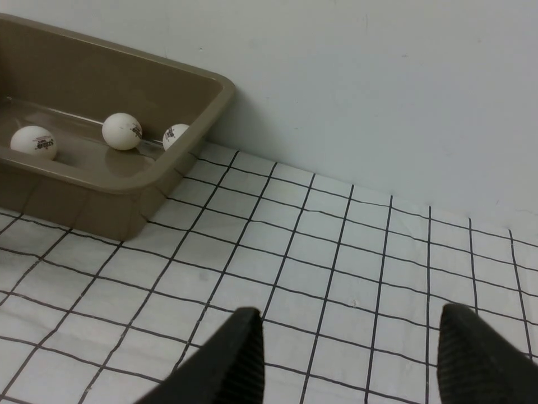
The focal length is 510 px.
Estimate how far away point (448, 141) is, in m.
0.55
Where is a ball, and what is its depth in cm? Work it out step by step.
Pixel: (121, 132)
Opposite edges: (122, 113), (122, 150)
Span in the image = 150 - 113 = 37 px
Real span ≈ 3.9 cm
Depth = focal length × real span / span in the image = 510 × 3.9 / 37 = 53.8 cm
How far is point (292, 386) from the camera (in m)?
0.38
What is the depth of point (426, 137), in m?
0.55
